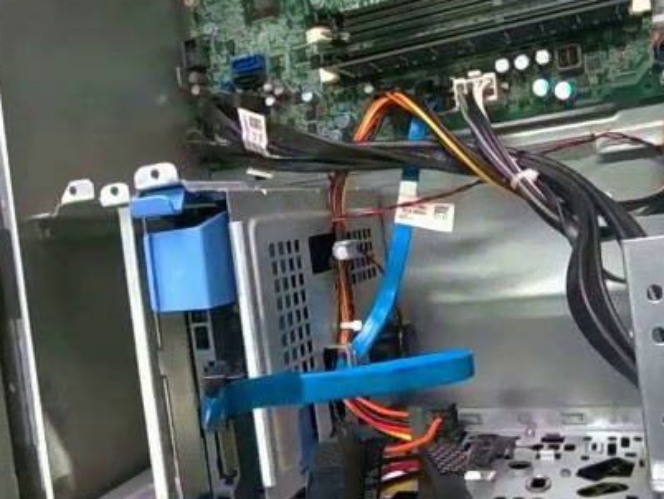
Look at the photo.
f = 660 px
In this image, which is closer: pixel (626,448) or pixel (22,33)? -> Pixel (22,33).
How far from the camera would you say pixel (203,369) is (cm)? -> 21.8 centimeters.
Pixel (615,247) to pixel (22,33), how far (cm)? -> 22.9 centimeters.
How far is pixel (544,412) to pixel (626,448) (cm)? -> 4.6 centimeters.
Looking at this photo, what's the depth of pixel (615,247) (cm)? -> 22.3 centimeters.
I want to know how far pixel (412,189) is from the camera. I need it in cm. -> 27.9 centimeters.
What is the depth value of pixel (104,95) (cm)? -> 29.6 centimeters.
please estimate depth for pixel (544,412)
I need it in cm. -> 32.6 centimeters.
